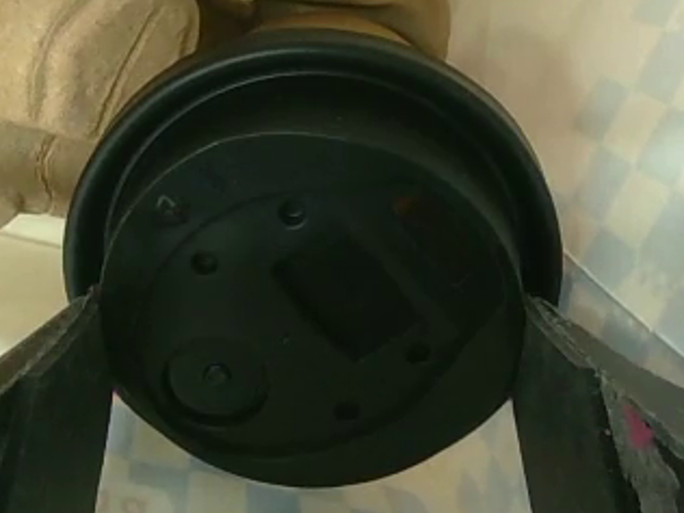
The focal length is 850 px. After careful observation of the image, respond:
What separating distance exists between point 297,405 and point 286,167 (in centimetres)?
4.8

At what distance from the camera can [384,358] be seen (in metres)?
0.148

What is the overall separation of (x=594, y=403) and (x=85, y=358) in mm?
72

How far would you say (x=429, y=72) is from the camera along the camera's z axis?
5.16 inches

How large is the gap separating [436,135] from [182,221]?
0.042 meters

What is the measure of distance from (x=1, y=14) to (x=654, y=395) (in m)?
0.128

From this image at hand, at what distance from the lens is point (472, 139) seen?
137 mm

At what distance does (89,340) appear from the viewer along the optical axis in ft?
0.425

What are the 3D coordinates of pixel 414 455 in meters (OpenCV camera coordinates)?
(0.013, 0.037, 0.160)

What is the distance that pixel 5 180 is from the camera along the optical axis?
0.545ft

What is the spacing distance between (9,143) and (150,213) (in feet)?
0.172

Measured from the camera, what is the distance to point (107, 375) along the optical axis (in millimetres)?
140

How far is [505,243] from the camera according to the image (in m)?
0.135

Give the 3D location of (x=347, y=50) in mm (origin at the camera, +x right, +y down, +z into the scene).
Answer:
(1, -32, 129)

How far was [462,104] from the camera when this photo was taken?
133 millimetres

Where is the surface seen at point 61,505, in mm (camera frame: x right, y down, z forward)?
(-38, 34, 116)

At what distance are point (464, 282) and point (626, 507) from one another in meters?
0.051

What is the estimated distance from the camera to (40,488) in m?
0.107
